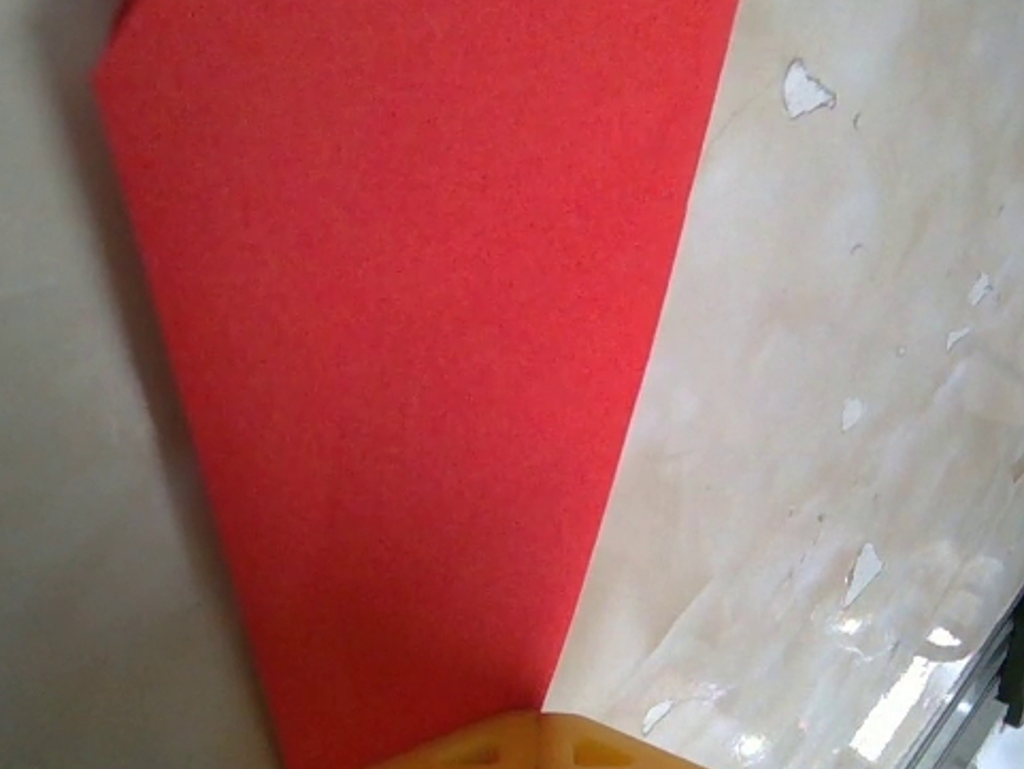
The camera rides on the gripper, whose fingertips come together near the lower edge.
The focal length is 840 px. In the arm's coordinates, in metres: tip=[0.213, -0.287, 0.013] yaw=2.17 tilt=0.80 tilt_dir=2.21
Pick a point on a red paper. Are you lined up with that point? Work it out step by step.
Red paper: at (405, 154)
Spot straight below the gripper: (522, 747)
Error right in the image ≈ -0.015 m
Error up in the image ≈ 0.066 m
Image right, in the arm's axes = (cos(yaw), sin(yaw)) = (cos(2.17), sin(2.17)) = (-0.564, 0.826)
Image up, in the arm's axes = (-sin(yaw), cos(yaw)) = (-0.826, -0.564)
Move = error right × image right + error up × image up = -0.015 × (-0.564, 0.826) + 0.066 × (-0.826, -0.564) = (-0.046, -0.050) m
Goal = tip + move = (0.213, -0.287) + (-0.046, -0.050) = (0.167, -0.337) m
Distance to move = √((-0.046)² + (-0.050)²) = 0.068 m
Lined up (within 0.02 m)? 0.068 ≥ 0.02, so no
